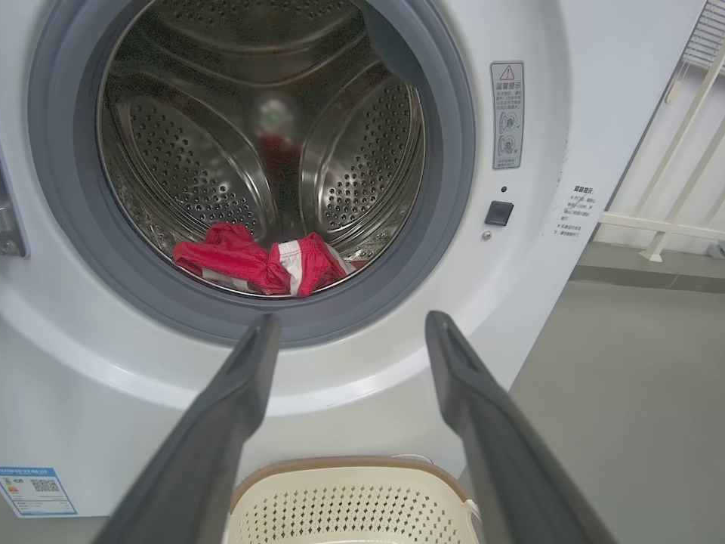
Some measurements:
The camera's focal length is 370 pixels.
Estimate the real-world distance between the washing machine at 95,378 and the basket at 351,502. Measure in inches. 14.2 inches
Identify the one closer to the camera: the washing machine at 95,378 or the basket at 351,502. the washing machine
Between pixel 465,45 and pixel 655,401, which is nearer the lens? pixel 465,45
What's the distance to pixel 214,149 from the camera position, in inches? 24.4 inches
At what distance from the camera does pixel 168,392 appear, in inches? 14.6 inches
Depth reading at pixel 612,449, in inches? 29.4 inches
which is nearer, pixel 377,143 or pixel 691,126 pixel 377,143
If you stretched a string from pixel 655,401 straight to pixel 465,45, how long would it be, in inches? 40.9 inches
